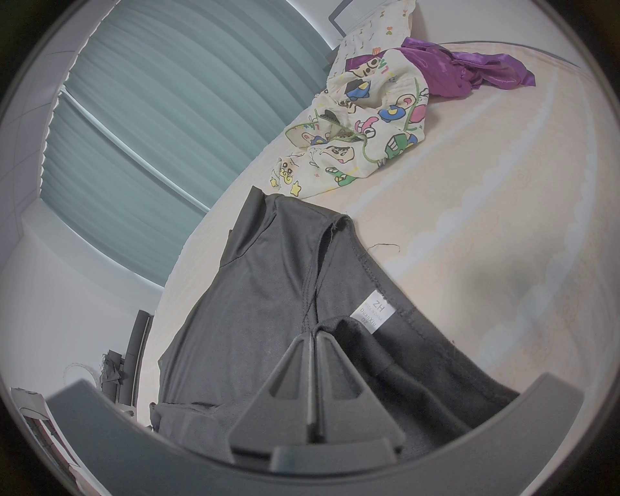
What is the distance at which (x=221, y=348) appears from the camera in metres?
0.183

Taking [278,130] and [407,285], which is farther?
[278,130]

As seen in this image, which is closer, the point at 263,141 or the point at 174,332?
the point at 174,332

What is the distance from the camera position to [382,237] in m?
0.128

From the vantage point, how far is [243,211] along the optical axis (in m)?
0.286

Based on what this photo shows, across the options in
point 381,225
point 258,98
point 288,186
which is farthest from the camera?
point 258,98

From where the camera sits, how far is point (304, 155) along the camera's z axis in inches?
10.53

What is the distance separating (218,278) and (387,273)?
280 millimetres

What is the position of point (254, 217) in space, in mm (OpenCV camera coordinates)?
(-95, -51, 274)

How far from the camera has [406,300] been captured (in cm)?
9.1

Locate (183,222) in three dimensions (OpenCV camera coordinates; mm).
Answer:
(-1295, -264, 1459)

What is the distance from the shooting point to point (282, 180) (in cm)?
26.3

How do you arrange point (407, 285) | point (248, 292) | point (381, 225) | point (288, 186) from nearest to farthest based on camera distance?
point (407, 285) < point (381, 225) < point (248, 292) < point (288, 186)

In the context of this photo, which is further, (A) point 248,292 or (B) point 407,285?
(A) point 248,292

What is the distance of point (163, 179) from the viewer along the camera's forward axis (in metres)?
1.140

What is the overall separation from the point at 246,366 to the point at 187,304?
331 mm

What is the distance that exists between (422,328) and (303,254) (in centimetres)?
12.2

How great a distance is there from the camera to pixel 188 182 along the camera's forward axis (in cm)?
124.7

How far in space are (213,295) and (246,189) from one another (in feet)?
1.347

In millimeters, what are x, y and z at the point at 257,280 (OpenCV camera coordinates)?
(-66, 41, 203)

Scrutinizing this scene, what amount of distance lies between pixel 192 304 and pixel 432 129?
539 mm

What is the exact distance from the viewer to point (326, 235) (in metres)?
0.150

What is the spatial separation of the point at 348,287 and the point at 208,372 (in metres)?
0.220
